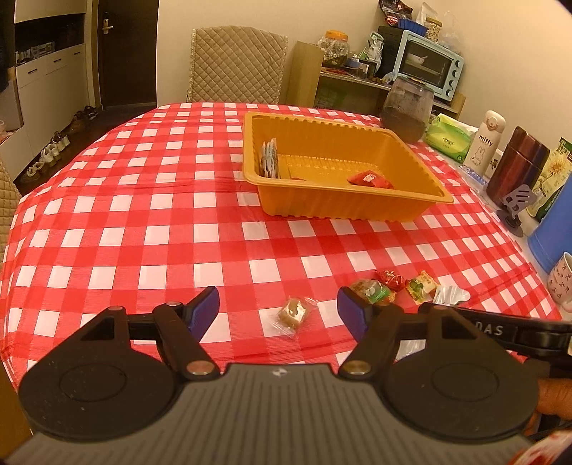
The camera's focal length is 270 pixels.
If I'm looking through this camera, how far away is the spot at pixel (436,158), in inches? 22.4
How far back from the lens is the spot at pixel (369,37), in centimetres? 117.3
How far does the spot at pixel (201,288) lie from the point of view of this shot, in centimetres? 23.4
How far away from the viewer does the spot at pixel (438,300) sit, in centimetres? 24.6
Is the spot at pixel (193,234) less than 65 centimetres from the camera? yep
